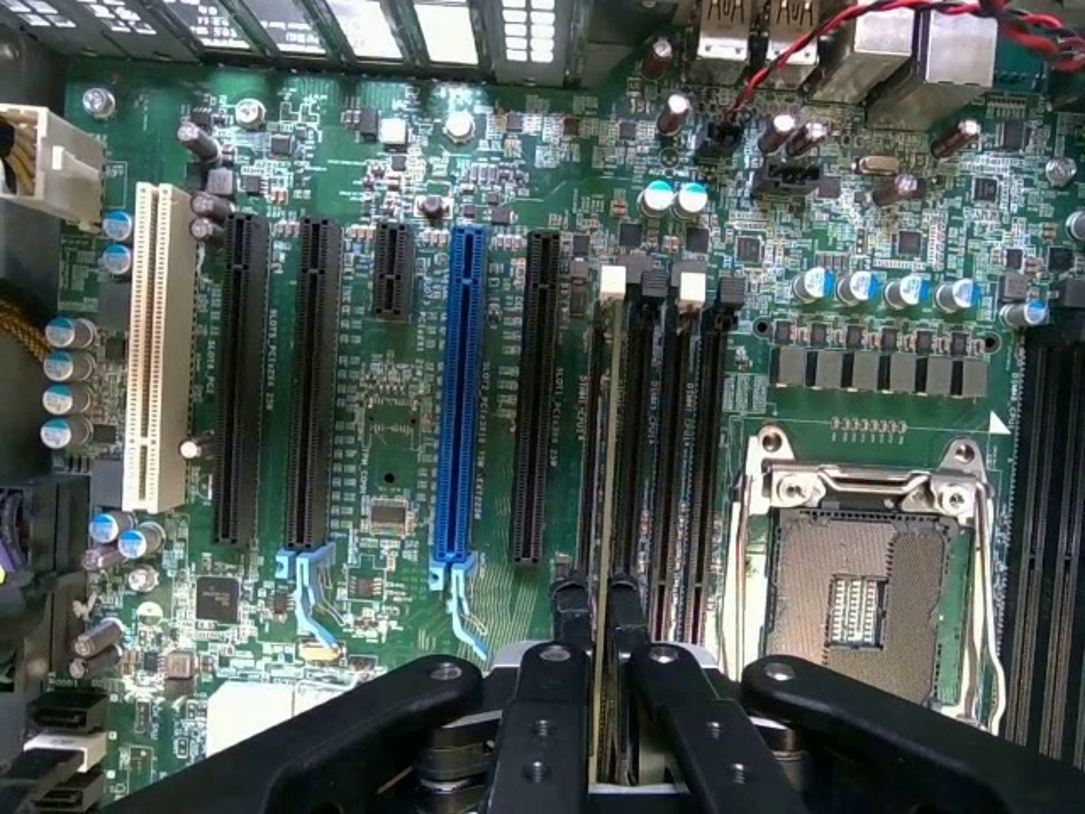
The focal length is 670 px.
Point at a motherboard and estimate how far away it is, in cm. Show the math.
Position in the image: (487, 343)
Edge pixels: (53, 429), (1017, 414)
Size in the image = √((1017 − 53)² + (429 − 414)²) = 964 px
Physical size ≈ 26.8 cm
Distance from the camera = focal length × physical size ÷ size in the image = 670 × 26.8 ÷ 964 = 18.6 cm
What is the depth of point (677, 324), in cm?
18.2
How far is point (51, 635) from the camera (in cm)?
17.5
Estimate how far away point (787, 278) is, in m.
0.187
